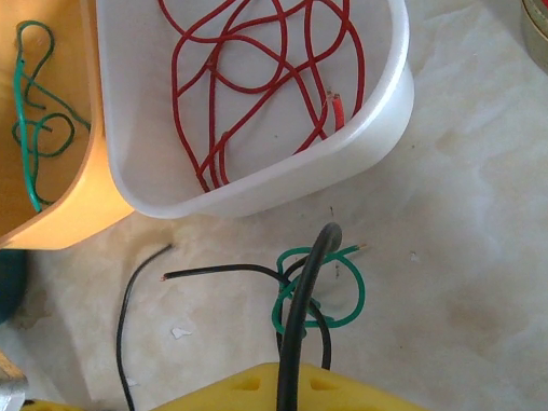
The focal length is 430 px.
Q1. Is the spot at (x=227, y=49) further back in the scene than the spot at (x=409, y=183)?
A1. Yes

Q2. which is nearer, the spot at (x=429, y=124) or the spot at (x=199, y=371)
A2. The spot at (x=429, y=124)

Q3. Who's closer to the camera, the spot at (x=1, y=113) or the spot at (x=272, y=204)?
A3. The spot at (x=272, y=204)

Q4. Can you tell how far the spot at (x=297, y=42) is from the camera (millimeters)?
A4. About 258 mm

